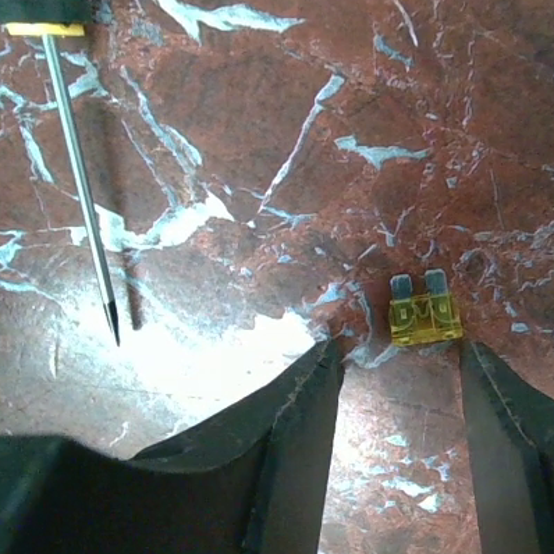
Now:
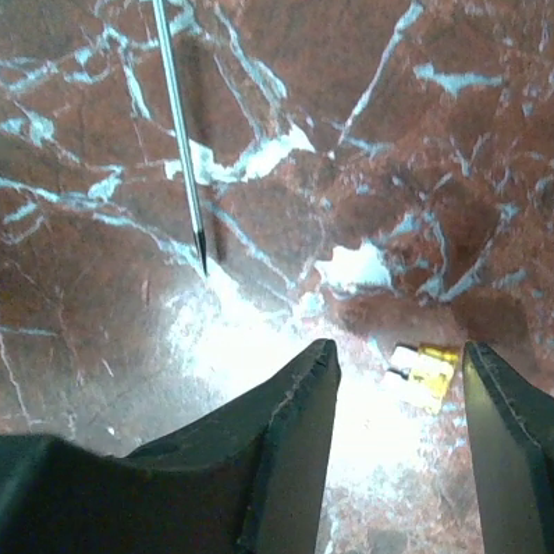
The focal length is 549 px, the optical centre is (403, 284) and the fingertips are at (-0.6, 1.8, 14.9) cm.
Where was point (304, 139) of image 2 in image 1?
[221, 208]
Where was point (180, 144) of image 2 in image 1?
[84, 209]
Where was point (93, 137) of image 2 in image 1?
out of view
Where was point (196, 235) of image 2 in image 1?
[107, 304]
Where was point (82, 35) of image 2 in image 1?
out of view
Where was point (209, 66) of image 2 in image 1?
[117, 130]
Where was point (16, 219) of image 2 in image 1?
out of view
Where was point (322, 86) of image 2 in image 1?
[239, 155]
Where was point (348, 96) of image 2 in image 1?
[267, 166]
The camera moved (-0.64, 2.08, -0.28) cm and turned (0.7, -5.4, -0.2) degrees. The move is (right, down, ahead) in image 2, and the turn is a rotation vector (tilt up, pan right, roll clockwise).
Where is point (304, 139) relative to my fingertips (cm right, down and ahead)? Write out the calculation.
Match in image 1: (221, 208)
Lens distortion: small
With the camera's turn undone = (221, 208) rotated by (-0.7, 5.4, 0.2) degrees = (277, 216)
Shift in y = 216 - 139 = 77 px
Pixels from centre = 216 - 284 = -68 px
Depth = (focal length * move down - pixels from centre * move ahead) / shift = (549 * 2.08 - (-68) * (-0.28)) / 77 = (1141.92 - 19.04) / 77 = 1122.88 / 77 = 14.6 cm
Right of the camera = (x - centre x) * depth / focal length = (304 - 403) * 14.6 / 549 = -2.6 cm
Down from the camera = (y - centre y) * depth / focal length = (139 - 284) * 14.6 / 549 = -3.9 cm
Offset = (right, down, depth) - fingertips = (-2.6, -3.9, 14.6) - (-0.6, 1.8, 14.9) = (-2.0, -5.7, -0.3) cm
Between the fingers? no
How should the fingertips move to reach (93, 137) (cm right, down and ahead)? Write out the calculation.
Match in image 1: out of view, so can't triangulate
Depth ~ 15.0 cm
Right of the camera ~ -8.6 cm
Down from the camera ~ -4.1 cm
Offset = (right, down, depth) - fingertips = (-8.6, -4.1, 15.0) - (-0.6, 1.8, 14.9) = (-8.0, -5.9, 0.1) cm
Between the fingers? no
